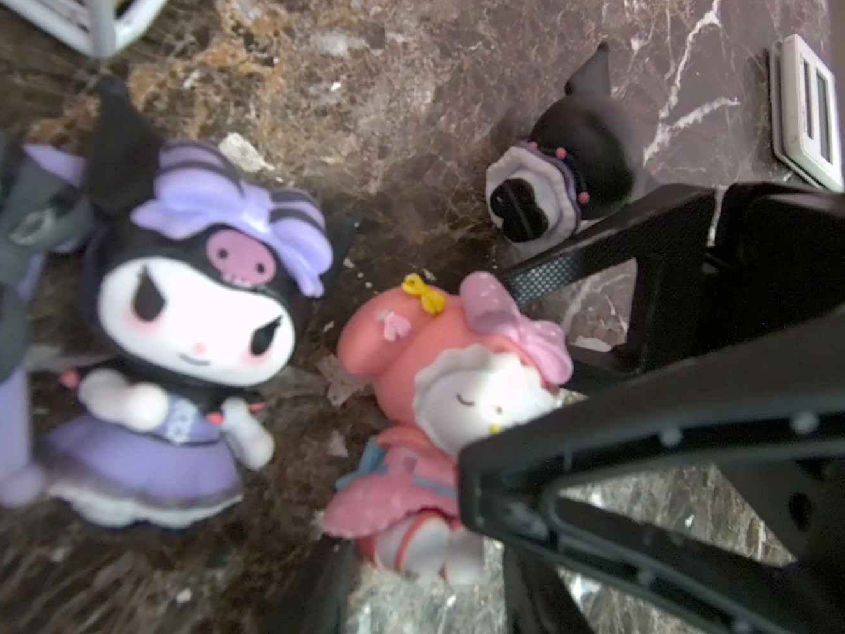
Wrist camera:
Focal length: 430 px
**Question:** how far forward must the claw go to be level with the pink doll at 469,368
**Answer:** 8 mm.

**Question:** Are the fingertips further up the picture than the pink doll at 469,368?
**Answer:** No.

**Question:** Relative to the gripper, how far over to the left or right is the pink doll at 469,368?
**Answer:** 8 mm right.

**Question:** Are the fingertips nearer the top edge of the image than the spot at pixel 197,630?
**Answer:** Yes.

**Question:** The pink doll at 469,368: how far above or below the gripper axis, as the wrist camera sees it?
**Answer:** 38 mm up.

